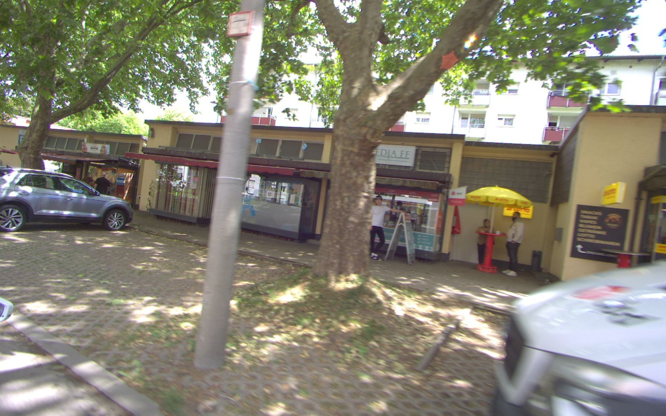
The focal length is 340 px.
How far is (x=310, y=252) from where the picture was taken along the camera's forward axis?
9983mm

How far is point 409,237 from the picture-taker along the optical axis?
33.1 ft

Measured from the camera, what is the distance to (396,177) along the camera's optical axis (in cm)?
1060

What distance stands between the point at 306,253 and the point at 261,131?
6111 mm

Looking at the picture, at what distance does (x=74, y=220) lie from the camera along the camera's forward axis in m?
9.68

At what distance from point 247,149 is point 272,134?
36.2 feet

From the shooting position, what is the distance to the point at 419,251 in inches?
407

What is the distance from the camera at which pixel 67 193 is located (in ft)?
31.2

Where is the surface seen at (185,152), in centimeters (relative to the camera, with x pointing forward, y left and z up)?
(1525, 665, 277)

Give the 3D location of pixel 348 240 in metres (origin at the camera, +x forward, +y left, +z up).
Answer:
(5.38, -0.21, -0.35)

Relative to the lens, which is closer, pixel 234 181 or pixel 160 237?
pixel 234 181

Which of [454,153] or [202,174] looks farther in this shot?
[202,174]

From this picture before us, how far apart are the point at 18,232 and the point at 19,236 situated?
29.7 inches

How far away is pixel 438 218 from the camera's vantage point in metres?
10.3

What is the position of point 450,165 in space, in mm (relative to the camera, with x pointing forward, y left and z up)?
(10998, -3728, 1606)

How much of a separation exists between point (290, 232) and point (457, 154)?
6.06 metres

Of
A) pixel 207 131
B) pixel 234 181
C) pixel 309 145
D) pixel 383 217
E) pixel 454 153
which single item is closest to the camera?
pixel 234 181

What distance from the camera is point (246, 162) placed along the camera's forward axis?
10.0 feet

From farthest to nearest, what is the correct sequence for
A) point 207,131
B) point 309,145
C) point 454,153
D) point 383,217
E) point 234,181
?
point 207,131
point 309,145
point 454,153
point 383,217
point 234,181

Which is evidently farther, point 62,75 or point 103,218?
point 103,218

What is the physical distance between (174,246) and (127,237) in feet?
5.87

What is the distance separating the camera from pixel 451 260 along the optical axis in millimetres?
11696

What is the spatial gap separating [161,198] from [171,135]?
9.21 ft
